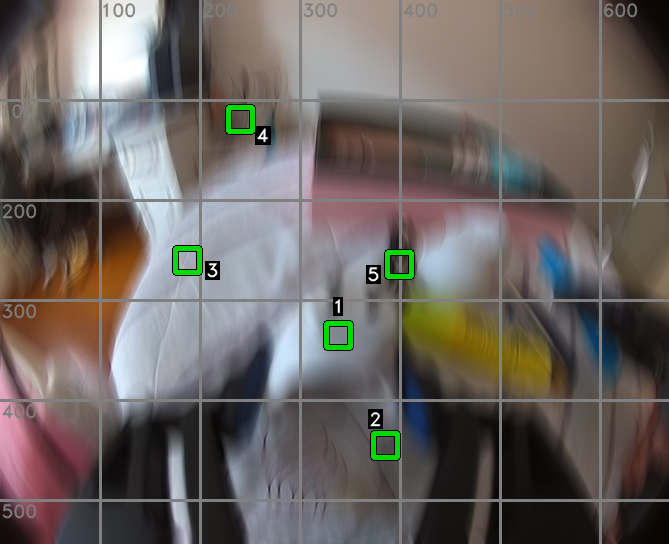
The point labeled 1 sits 7.3 centimeters from the camera.
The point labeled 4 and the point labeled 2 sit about 145.7 centimeters from each other.
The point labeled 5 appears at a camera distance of 14.8 centimeters.
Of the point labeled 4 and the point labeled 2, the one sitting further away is the point labeled 4.
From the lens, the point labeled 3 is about 15.7 centimeters away.
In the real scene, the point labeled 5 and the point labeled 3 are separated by 13.8 centimeters, point to point.
